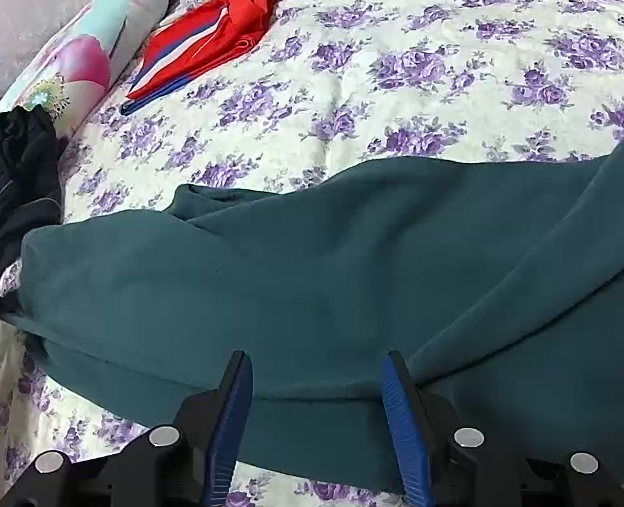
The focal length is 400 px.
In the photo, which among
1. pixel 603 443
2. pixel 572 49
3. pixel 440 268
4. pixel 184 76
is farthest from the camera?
pixel 184 76

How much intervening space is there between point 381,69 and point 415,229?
18.3 centimetres

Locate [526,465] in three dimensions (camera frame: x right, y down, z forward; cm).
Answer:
(4.6, 4.6, 6.8)

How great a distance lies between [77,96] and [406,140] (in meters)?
0.51

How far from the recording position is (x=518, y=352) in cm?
15.3

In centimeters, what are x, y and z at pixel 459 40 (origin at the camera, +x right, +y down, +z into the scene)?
(12.9, -18.9, 29.8)

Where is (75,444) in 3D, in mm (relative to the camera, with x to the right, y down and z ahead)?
(-172, 136, 226)

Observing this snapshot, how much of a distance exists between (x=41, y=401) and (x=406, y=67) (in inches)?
16.63

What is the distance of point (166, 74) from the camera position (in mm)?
490

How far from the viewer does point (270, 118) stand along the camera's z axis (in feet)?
1.09

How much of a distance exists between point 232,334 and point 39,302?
0.729 feet

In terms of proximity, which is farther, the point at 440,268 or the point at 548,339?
the point at 440,268

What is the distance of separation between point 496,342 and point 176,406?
0.17 m

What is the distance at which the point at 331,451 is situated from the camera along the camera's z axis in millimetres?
166

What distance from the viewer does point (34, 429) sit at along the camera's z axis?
0.25 meters

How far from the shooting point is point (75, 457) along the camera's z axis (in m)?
0.22

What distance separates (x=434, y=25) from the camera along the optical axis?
0.32 meters

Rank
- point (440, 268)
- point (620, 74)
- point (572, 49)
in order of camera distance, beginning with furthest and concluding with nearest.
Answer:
point (572, 49)
point (620, 74)
point (440, 268)

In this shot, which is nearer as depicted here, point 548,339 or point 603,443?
point 603,443

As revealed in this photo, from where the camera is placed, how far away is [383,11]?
37.0 centimetres

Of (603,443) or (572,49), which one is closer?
(603,443)

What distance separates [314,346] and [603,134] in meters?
0.23

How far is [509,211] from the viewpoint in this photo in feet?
0.62
